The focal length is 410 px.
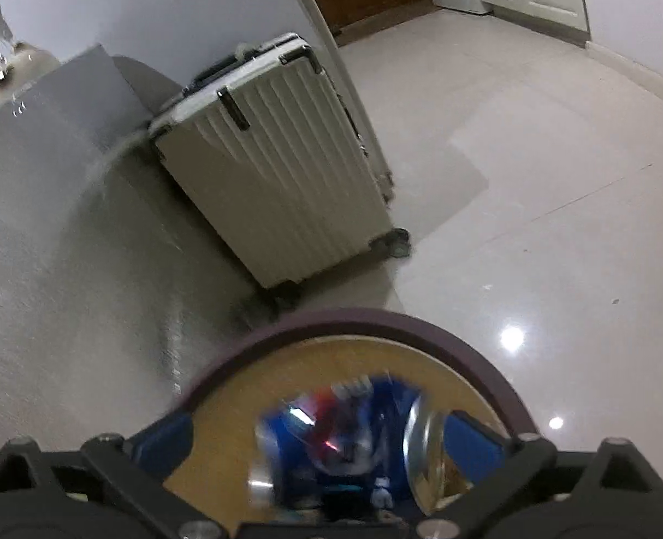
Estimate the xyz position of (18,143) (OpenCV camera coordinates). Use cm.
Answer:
(-35.5, -15.8, 34.9)

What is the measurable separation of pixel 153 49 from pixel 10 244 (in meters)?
0.648

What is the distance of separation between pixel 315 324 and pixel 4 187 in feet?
1.155

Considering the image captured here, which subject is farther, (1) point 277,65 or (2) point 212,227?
(2) point 212,227

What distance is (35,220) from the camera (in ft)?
1.130

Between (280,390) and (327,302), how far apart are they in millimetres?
689

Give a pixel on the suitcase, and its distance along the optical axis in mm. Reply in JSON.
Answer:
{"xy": [275, 176], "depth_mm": 773}

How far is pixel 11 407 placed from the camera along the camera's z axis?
0.745ft

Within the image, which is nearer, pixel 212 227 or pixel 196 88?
pixel 196 88

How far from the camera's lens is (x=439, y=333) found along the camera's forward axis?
0.204 m

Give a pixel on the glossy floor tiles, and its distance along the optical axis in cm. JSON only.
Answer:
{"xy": [513, 339], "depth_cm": 71.1}

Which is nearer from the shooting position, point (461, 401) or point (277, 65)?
point (461, 401)

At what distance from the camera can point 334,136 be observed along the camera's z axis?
2.440ft

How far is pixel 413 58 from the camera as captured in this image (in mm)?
1781

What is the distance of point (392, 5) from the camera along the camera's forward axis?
2.467 m

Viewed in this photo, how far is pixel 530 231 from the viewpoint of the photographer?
33.71 inches

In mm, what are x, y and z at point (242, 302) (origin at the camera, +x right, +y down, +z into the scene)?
(-187, 67, 835)

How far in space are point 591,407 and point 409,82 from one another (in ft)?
4.767

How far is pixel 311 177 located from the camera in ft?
2.597
